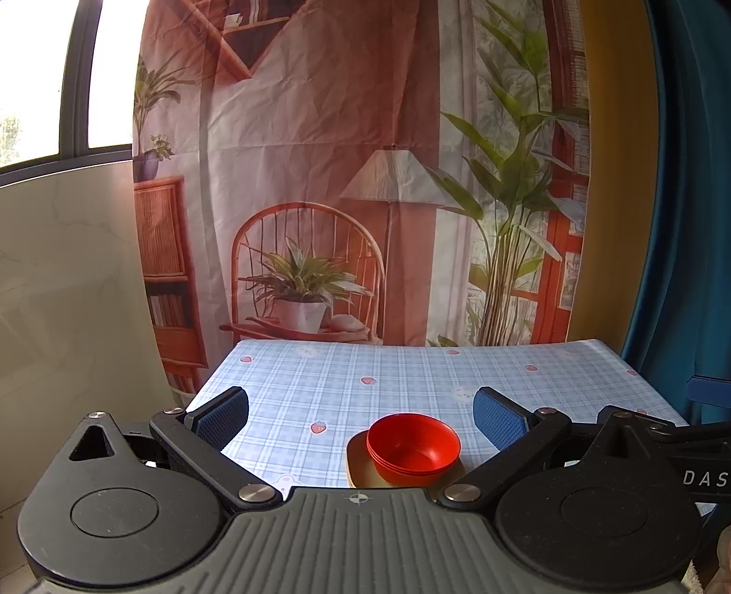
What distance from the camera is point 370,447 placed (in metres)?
0.40

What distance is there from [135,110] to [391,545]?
1175mm

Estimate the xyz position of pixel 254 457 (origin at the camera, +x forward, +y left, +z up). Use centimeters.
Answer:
(47.0, 16.8, -24.1)

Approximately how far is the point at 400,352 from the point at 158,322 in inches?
30.99

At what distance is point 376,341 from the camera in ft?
3.12

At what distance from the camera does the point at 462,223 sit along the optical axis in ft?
2.66

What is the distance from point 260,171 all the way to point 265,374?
497 mm

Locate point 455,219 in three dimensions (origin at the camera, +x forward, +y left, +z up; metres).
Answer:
(0.810, -0.215, 0.187)

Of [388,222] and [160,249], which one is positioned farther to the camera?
[160,249]

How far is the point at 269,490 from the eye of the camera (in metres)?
0.06

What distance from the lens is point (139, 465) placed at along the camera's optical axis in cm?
5.9

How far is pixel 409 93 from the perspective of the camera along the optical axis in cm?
71.9

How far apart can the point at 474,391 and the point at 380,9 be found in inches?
35.76

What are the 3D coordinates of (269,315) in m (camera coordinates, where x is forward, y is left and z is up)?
(0.951, 0.266, -0.051)

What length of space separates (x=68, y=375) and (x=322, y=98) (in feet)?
3.73

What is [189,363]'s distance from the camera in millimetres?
1036

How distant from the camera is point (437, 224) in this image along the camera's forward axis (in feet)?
2.69

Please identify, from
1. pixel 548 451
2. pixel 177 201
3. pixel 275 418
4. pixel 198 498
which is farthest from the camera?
pixel 177 201

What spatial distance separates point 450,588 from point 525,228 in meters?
0.87

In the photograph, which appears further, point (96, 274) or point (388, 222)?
point (96, 274)

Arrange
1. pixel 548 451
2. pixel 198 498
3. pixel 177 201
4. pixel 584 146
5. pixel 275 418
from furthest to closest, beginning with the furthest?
pixel 177 201 → pixel 584 146 → pixel 275 418 → pixel 548 451 → pixel 198 498

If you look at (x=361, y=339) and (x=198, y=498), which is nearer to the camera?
(x=198, y=498)

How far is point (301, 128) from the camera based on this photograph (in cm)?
77.2
